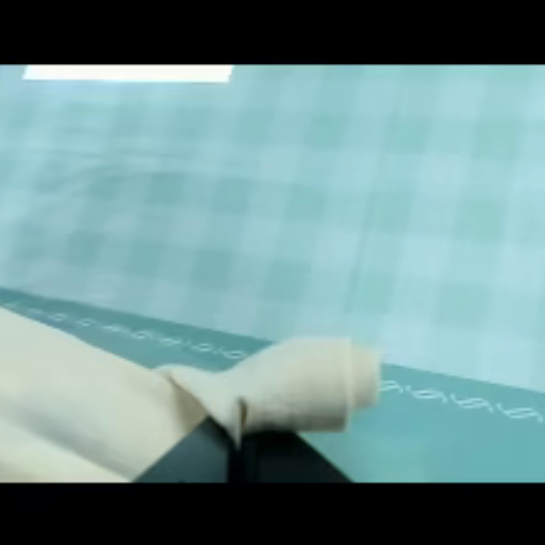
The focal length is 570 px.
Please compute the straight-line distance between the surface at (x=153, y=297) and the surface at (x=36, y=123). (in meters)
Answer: Estimated: 0.284 m.
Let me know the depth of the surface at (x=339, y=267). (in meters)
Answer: It's roughly 0.530 m from the lens.
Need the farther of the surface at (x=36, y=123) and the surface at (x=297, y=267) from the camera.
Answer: That would be the surface at (x=36, y=123).
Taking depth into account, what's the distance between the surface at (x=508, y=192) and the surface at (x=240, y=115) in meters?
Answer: They're about 0.272 m apart.
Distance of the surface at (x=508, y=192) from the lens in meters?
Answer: About 0.513 m from the camera.
